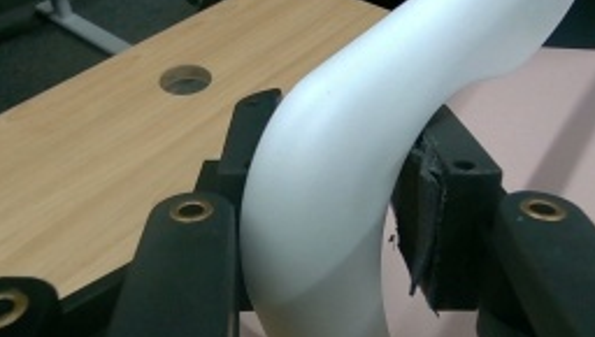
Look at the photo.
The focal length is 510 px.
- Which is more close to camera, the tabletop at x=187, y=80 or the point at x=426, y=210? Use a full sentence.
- Of the point at x=426, y=210 and the tabletop at x=187, y=80, the one nearer the lens is the point at x=426, y=210.
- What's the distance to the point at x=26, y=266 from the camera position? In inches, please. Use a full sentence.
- The distance between the lens and the point at x=26, y=266 is 13.2 in.
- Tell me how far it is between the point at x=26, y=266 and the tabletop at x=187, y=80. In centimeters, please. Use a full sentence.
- distance from the point at x=26, y=266 to the tabletop at x=187, y=80 is roughly 22.6 cm
